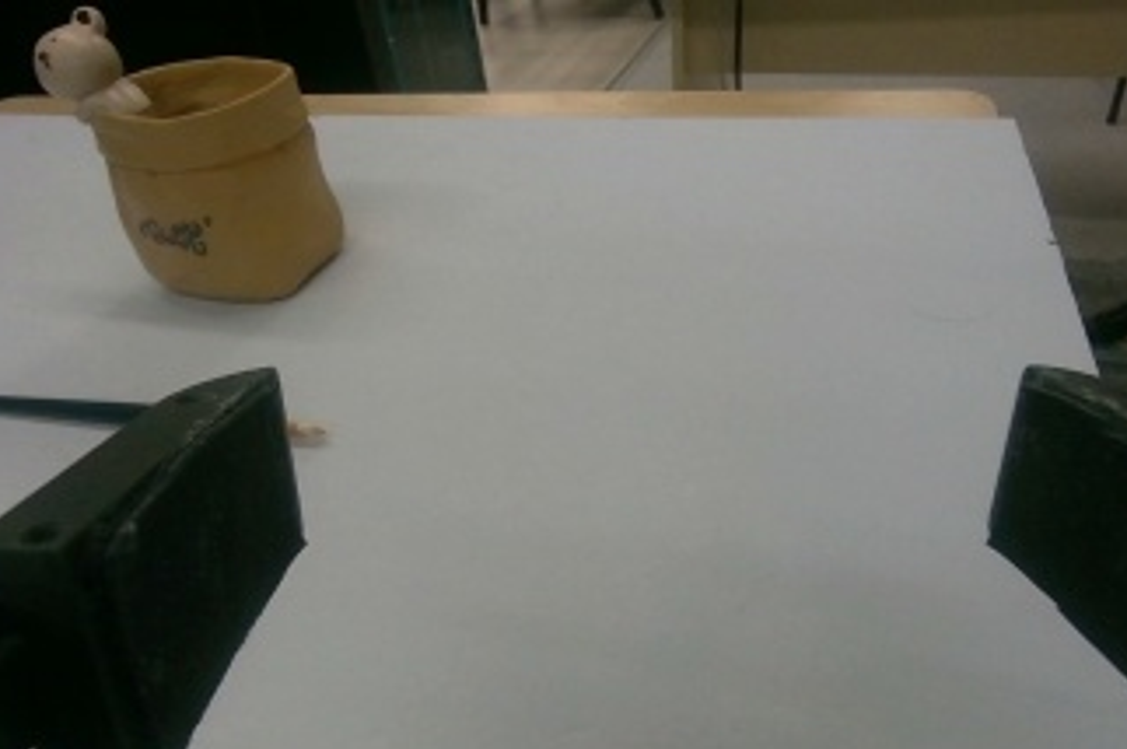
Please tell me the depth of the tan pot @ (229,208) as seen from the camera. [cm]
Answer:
About 28.3 cm.
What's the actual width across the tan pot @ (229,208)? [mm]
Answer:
About 80 mm.
